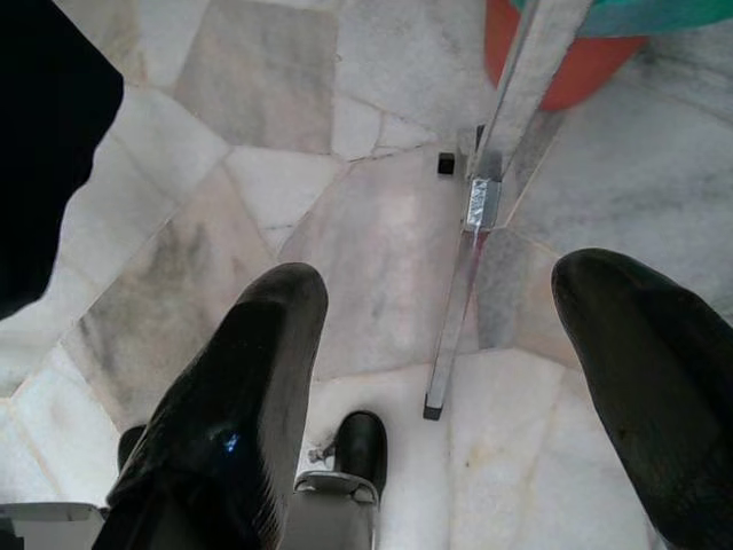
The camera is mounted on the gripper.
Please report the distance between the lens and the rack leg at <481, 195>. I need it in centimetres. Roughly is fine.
32 cm.
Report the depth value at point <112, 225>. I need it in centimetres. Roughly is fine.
74 cm.
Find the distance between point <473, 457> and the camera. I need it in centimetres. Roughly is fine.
63 cm.
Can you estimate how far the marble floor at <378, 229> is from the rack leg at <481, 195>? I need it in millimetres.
370 mm.
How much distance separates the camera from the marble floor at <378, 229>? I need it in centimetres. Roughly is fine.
69 cm.
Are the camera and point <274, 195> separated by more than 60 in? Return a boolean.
False
